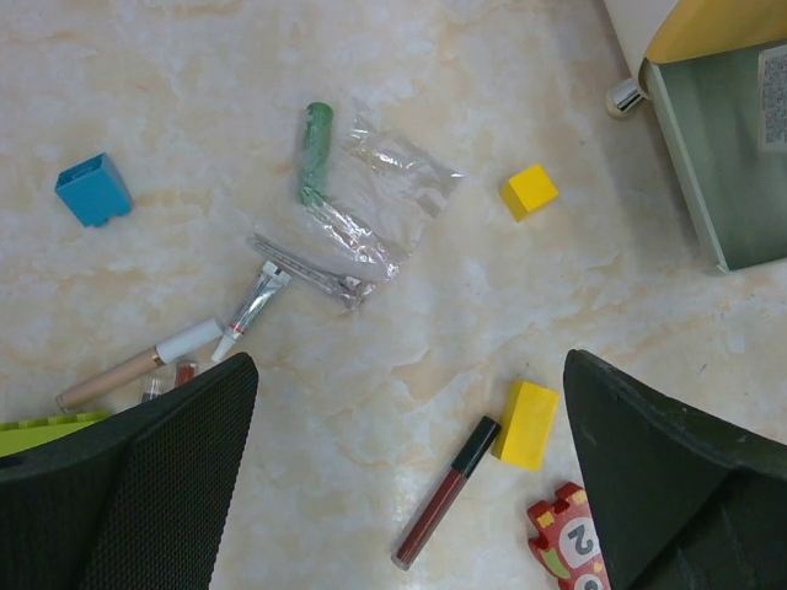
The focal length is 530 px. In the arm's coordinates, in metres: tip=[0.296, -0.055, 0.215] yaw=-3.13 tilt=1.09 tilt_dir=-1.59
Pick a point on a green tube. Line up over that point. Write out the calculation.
Green tube: at (319, 111)
Going straight down, the gripper lands at: (390, 392)
Error right in the image ≈ -0.049 m
Error up in the image ≈ 0.183 m
Image right, in the arm's axes = (cos(yaw), sin(yaw)) = (cos(-3.13), sin(-3.13)) = (-1.000, -0.012)
Image up, in the arm's axes = (-sin(yaw), cos(yaw)) = (0.012, -1.000)
Move = error right × image right + error up × image up = -0.049 × (-1.000, -0.012) + 0.183 × (0.012, -1.000) = (0.051, -0.182) m
Target = tip + move = (0.296, -0.055) + (0.051, -0.182) = (0.347, -0.237) m
Length of the move = √(0.051² + (-0.182)²) = 0.189 m
Lined up already (within 0.02 m)? 0.189 ≥ 0.02, so no
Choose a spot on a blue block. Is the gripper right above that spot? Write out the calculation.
Blue block: at (91, 189)
Going straight down, the gripper lands at: (390, 392)
Error right in the image ≈ -0.185 m
Error up in the image ≈ 0.120 m
Image right, in the arm's axes = (cos(yaw), sin(yaw)) = (cos(-3.13), sin(-3.13)) = (-1.000, -0.012)
Image up, in the arm's axes = (-sin(yaw), cos(yaw)) = (0.012, -1.000)
Move = error right × image right + error up × image up = -0.185 × (-1.000, -0.012) + 0.120 × (0.012, -1.000) = (0.186, -0.118) m
Target = tip + move = (0.296, -0.055) + (0.186, -0.118) = (0.482, -0.173) m
Length of the move = √(0.186² + (-0.118)²) = 0.220 m
Lined up (within 0.02 m)? 0.220 ≥ 0.02, so no
